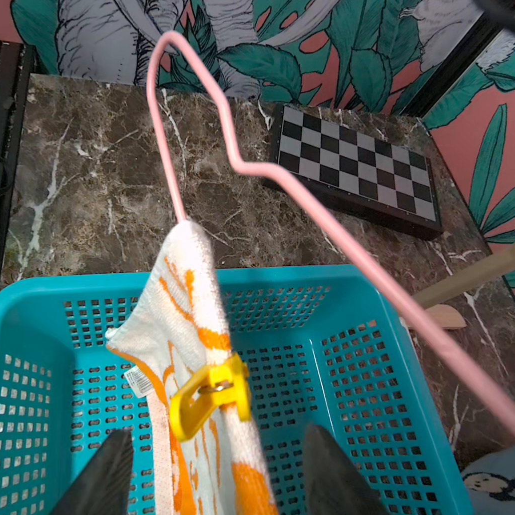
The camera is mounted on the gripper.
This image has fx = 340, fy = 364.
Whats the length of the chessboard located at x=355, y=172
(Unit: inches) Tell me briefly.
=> 10.8 inches, roughly.
